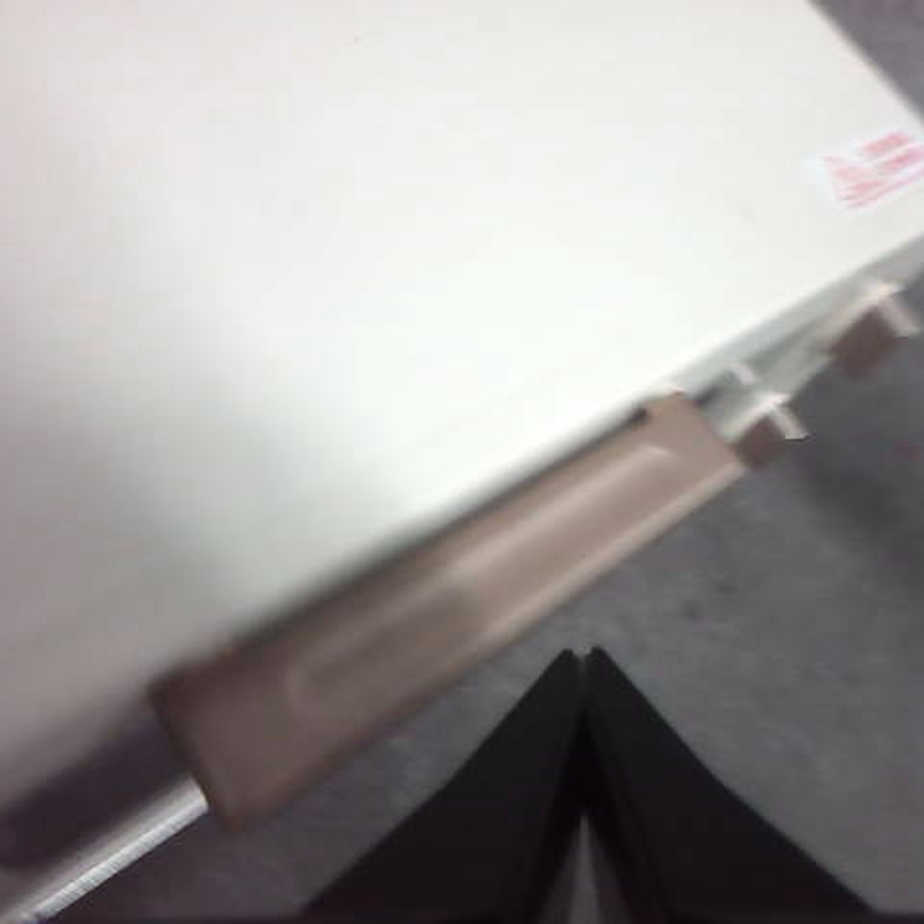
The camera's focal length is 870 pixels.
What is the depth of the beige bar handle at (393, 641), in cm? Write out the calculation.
Actual span ≈ 13.2 cm
Edges: (189, 758), (731, 449)
Span in pixels = sqrt((731 - 189)^2 + (758 - 449)^2) = 624 px
Depth = focal length * actual span / span in pixels = 870 * 13.2 / 624 = 18.4 cm
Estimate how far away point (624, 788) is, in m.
0.083
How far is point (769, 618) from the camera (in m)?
0.424
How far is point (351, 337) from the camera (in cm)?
17.9
